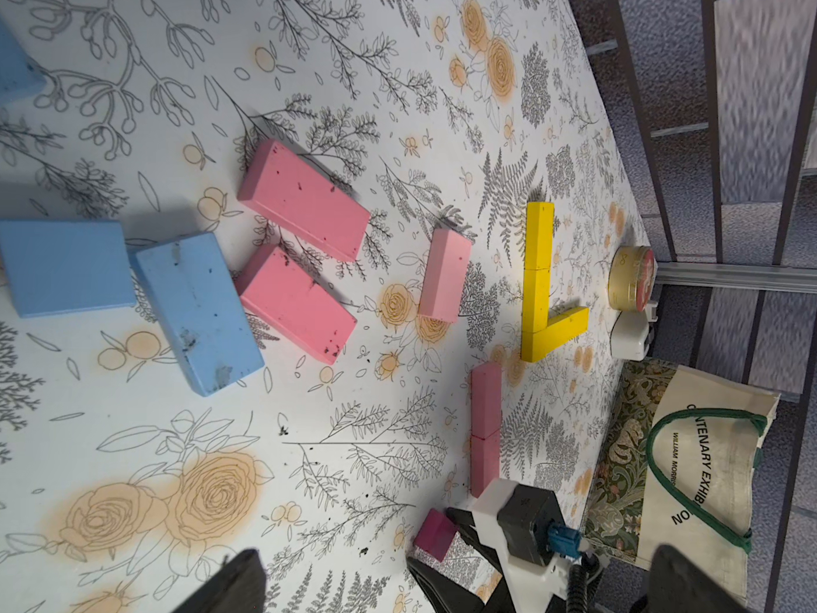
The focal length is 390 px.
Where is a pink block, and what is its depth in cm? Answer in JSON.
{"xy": [284, 189], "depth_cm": 18.1}
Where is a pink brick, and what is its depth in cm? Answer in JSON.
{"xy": [447, 260], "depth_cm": 27.8}
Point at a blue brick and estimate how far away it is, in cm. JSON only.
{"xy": [183, 272], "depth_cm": 15.5}
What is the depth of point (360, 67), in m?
0.218
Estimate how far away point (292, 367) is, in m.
0.213
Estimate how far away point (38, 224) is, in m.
0.122
